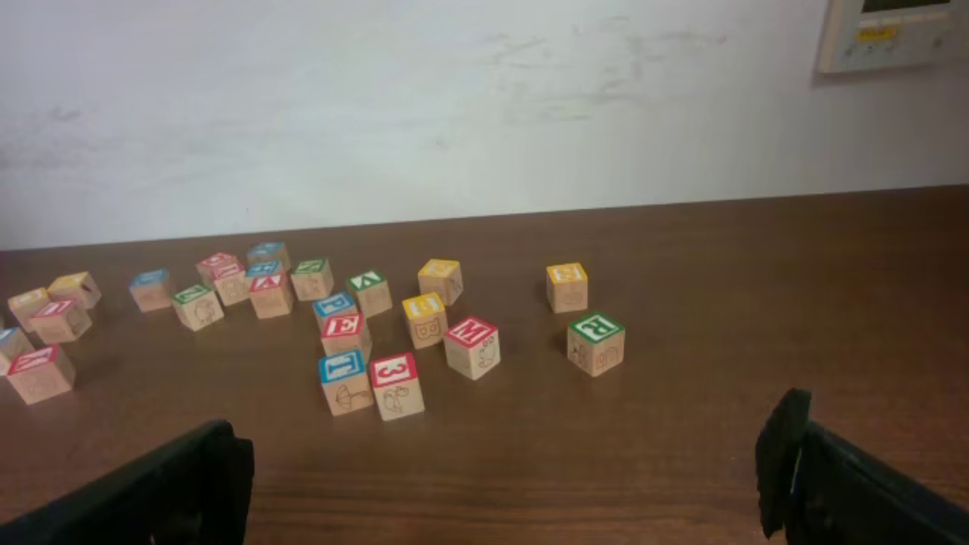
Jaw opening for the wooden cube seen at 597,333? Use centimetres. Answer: Looks like 3.8 cm.
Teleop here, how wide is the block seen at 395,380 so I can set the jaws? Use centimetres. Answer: 3.0 cm
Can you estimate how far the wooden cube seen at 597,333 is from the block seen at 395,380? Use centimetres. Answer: It comes to 14.3 cm.
